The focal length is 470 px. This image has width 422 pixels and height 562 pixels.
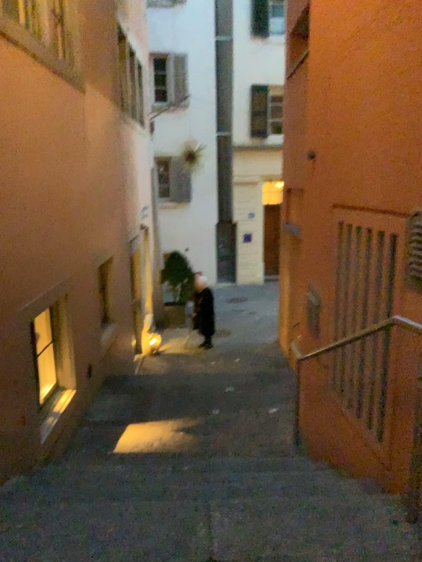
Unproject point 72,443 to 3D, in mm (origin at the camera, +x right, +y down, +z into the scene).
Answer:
(-1142, 1402, 3891)

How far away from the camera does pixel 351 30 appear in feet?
8.63

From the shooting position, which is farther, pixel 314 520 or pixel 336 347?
pixel 336 347

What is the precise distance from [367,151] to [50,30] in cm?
303

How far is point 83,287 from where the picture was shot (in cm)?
498

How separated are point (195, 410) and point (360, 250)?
2.80 metres

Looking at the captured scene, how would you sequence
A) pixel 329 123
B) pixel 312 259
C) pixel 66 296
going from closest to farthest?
pixel 329 123 < pixel 312 259 < pixel 66 296

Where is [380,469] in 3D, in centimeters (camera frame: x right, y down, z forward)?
(90, 103, 247)

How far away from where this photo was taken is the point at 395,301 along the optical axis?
88.7 inches

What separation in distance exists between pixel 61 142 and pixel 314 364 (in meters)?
2.90

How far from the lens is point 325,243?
3139mm

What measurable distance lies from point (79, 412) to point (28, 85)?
2973 mm

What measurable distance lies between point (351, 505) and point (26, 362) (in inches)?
89.1

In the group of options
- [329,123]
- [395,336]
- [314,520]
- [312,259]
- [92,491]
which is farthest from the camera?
[312,259]

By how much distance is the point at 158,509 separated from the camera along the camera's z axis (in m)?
2.17

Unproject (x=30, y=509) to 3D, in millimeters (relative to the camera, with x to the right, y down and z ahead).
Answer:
(-849, 1111, 2217)

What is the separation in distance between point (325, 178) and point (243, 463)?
196cm

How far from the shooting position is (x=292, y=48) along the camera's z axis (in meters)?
4.03

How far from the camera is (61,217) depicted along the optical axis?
13.7 feet

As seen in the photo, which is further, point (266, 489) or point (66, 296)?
point (66, 296)

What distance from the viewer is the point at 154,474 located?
8.89 ft

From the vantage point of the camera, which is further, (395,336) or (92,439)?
(92,439)

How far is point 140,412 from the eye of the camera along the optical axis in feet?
15.5
